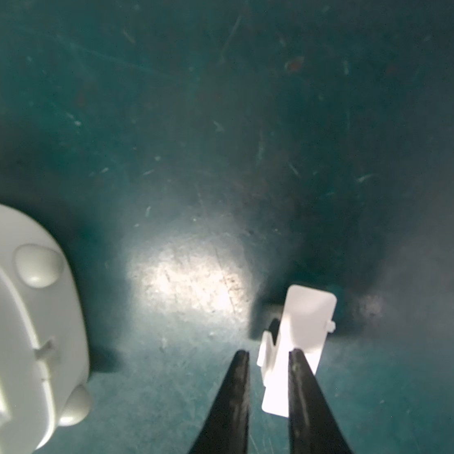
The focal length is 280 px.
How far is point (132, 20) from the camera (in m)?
0.082
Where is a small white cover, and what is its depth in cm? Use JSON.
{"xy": [309, 311], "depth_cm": 9.7}
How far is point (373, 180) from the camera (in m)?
0.086
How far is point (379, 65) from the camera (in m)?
0.077
